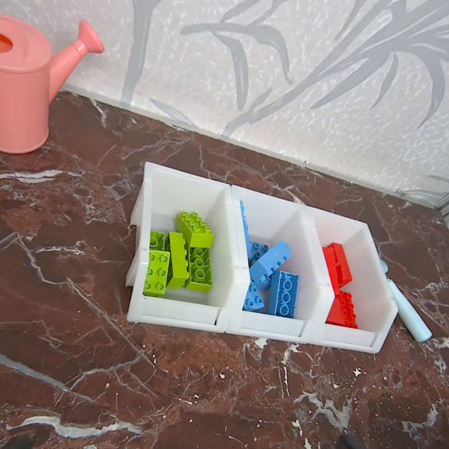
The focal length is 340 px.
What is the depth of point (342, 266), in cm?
54.5
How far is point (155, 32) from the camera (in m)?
0.538
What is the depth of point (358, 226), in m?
0.533
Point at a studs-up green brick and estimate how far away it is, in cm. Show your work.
Location: (189, 223)
Opposite edges: (184, 212), (204, 248)
Apparent span = √((204 − 184)² + (248 − 212)²) = 41 px
True span ≈ 5.9 cm
Distance = focal length × true span ÷ apparent span = 340 × 5.9 ÷ 41 = 48.9 cm
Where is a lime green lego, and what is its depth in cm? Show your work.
Location: (179, 274)
Opposite edges: (178, 288), (179, 233)
Apparent span = √((179 − 178)² + (288 − 233)²) = 55 px
True span ≈ 6.8 cm
Distance = focal length × true span ÷ apparent span = 340 × 6.8 ÷ 55 = 42.0 cm
